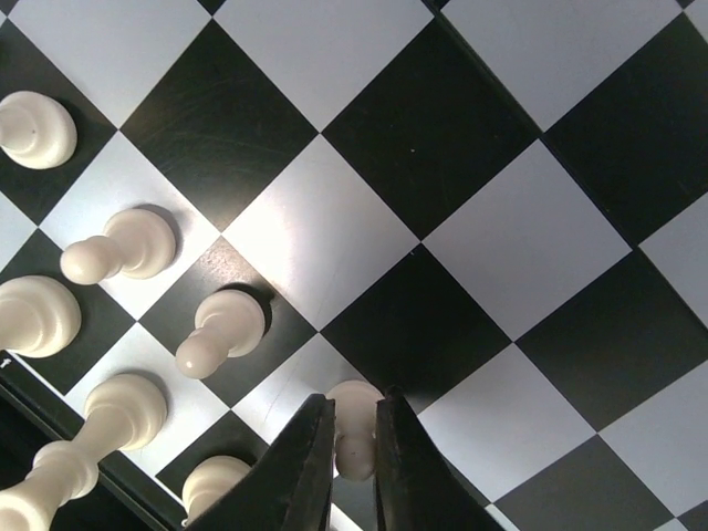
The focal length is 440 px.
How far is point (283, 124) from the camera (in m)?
0.091
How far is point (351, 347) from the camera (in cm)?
10.1
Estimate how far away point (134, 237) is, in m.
0.090
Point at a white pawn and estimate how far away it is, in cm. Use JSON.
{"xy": [136, 243], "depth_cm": 9.0}
